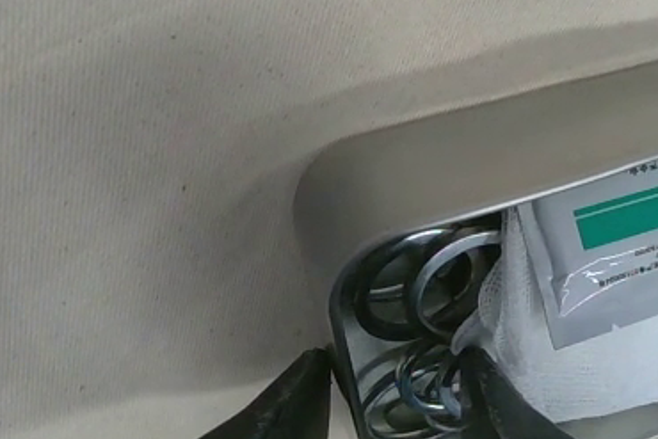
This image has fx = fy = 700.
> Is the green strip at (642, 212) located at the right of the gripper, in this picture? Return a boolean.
true
